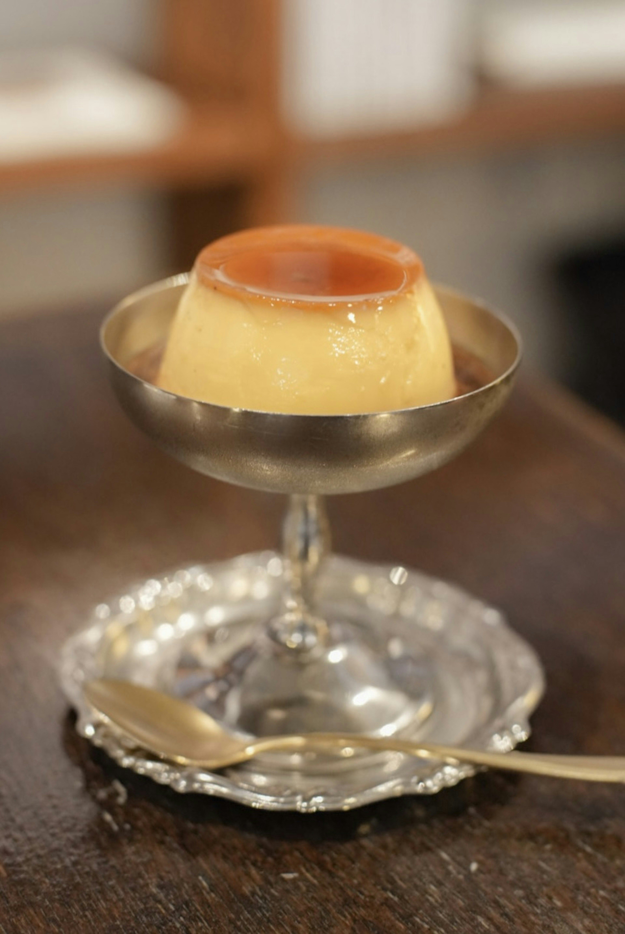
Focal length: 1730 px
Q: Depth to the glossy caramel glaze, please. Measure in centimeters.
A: 40.9 cm.
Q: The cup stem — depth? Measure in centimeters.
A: 42.6 cm.
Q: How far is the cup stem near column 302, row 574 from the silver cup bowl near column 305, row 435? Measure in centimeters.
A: 6.5 cm.
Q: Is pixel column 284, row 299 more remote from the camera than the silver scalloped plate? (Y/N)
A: N.
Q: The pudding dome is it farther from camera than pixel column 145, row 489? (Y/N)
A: N.
